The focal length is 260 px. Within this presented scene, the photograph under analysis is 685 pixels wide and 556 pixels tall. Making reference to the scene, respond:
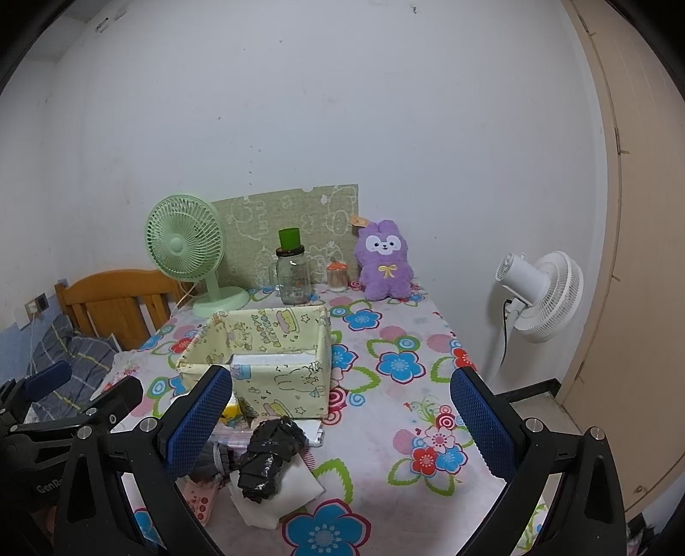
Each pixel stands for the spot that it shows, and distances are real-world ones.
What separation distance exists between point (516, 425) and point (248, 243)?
784mm

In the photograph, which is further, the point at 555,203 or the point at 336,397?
the point at 555,203

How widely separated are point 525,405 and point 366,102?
1.493m

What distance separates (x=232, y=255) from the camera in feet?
2.496

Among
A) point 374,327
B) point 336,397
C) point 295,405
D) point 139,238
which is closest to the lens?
point 295,405

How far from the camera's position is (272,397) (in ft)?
0.994

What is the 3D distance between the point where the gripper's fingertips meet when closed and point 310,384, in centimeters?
18.4

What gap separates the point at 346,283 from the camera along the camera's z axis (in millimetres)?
722

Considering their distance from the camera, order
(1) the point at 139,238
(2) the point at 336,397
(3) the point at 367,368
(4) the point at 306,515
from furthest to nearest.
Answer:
(1) the point at 139,238, (3) the point at 367,368, (2) the point at 336,397, (4) the point at 306,515

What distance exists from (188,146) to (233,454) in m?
0.809

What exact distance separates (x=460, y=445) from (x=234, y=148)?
0.836 meters

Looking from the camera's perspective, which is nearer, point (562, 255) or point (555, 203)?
point (562, 255)

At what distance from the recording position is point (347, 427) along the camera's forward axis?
310 mm

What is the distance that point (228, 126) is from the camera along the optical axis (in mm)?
601

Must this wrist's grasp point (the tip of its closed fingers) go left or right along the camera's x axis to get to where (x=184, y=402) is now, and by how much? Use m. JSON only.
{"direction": "left", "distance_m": 0.057}

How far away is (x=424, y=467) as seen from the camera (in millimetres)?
240

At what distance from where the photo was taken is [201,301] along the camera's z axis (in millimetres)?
675

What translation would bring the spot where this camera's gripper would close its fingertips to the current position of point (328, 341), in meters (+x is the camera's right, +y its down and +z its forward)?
(-0.019, 0.035, 0.254)

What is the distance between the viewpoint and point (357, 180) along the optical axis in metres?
0.679

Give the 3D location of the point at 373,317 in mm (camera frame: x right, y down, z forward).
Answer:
(73, 54, 569)

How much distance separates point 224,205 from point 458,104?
2.505ft

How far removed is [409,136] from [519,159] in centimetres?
38.8

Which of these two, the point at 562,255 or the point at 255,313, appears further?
the point at 562,255

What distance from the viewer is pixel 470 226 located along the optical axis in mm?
722

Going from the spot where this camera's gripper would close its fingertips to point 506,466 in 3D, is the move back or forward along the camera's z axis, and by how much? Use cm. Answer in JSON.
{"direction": "back", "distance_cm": 7.3}

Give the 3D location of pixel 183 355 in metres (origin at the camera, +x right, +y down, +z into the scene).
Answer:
(-0.214, 0.085, 0.308)

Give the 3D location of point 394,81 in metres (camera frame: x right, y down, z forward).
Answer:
(0.150, -0.594, 0.553)
